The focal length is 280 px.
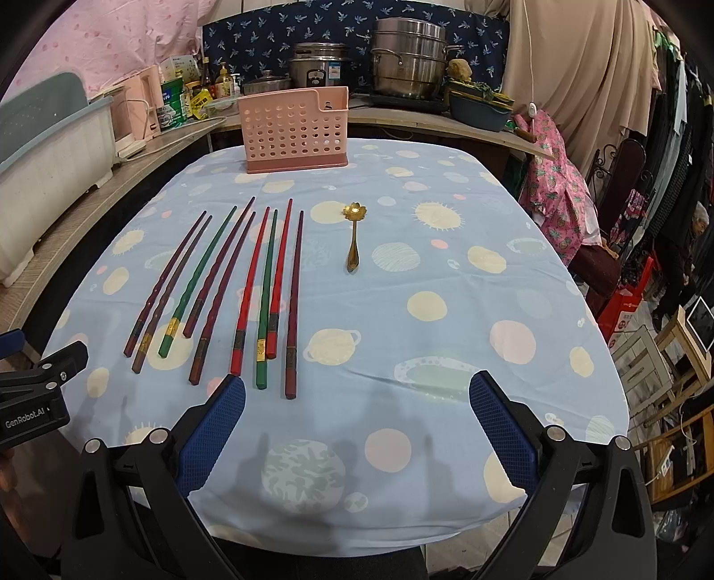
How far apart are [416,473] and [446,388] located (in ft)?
0.214

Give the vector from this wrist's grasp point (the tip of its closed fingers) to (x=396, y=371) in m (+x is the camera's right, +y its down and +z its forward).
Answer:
(0.026, 0.016, 0.066)

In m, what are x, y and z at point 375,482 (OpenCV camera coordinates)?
(0.010, 0.111, 0.141)

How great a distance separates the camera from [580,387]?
0.177 meters

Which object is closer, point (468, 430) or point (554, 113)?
point (468, 430)

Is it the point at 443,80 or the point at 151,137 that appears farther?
the point at 443,80

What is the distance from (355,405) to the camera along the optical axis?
177 mm

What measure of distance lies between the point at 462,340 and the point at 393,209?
20.2cm

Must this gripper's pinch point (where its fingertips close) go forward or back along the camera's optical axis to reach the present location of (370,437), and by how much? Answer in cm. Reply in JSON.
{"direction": "forward", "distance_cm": 3.3}

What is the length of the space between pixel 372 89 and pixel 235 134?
20.52 inches

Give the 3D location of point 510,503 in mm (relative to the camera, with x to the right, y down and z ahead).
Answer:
(100, 135, 124)

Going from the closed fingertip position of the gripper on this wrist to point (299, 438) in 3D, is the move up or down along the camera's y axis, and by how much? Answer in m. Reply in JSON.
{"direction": "down", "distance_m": 0.053}

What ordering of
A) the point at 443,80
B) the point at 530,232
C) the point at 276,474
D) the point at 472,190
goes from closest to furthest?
the point at 276,474 → the point at 530,232 → the point at 472,190 → the point at 443,80

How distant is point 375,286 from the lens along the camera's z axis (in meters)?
0.253

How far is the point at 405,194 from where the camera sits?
0.376 meters

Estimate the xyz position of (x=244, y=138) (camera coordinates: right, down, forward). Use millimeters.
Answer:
(-199, -281, 391)

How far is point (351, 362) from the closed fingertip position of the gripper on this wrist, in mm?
72

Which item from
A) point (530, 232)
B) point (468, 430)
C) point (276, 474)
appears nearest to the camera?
point (276, 474)

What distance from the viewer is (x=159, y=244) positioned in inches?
11.64

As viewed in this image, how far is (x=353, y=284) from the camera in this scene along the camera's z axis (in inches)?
9.97

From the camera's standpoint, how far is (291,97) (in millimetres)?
342

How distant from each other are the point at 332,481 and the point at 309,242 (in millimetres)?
233

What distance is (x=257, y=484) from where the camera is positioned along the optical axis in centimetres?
13.5

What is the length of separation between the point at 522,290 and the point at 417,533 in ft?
0.800

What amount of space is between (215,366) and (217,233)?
0.186 meters

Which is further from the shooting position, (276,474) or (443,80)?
(443,80)

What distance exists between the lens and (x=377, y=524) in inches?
4.84
